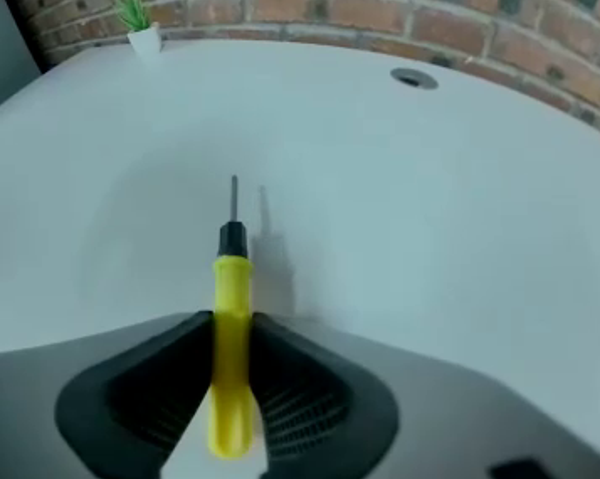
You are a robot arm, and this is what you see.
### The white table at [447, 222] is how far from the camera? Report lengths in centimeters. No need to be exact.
17 cm

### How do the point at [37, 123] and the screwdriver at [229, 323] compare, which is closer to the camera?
The screwdriver at [229, 323]

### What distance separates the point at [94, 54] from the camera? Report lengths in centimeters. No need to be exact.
34 cm

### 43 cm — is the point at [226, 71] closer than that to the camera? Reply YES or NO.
YES

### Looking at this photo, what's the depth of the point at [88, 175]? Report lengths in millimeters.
168 mm

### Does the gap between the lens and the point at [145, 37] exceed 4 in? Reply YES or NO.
YES

